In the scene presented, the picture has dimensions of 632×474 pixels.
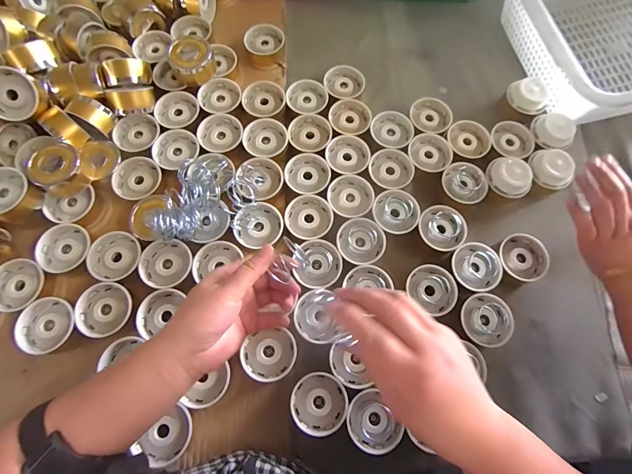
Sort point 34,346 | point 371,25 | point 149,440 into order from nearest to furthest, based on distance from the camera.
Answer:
point 149,440
point 34,346
point 371,25

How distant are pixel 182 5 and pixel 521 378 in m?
0.77

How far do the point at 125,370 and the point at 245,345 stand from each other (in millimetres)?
156

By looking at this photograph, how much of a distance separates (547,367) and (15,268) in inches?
28.39

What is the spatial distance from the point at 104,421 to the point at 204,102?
44.4cm

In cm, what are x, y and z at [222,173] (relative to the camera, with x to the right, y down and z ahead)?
(-13.3, -9.1, 47.8)

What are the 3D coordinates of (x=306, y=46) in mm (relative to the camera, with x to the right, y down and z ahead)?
(-16, -345, 605)

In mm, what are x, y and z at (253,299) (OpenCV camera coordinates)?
(-64, 64, 345)

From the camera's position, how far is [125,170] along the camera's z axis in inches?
19.23

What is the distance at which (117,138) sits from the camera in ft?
1.65

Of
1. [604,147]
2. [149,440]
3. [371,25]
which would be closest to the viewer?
[149,440]

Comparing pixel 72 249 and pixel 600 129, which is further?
pixel 600 129

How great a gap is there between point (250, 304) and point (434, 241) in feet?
0.92

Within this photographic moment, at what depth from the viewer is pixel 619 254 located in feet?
1.30

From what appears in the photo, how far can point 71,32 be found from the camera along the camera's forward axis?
0.52 metres

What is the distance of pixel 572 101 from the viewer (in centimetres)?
51.6

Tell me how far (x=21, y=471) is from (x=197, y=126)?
424 mm

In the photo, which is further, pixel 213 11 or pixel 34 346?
pixel 213 11

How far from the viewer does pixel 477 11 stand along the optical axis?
2.078 ft

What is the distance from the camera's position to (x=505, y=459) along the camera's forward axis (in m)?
0.23

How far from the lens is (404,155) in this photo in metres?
0.51

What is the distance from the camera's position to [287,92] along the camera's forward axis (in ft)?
1.77
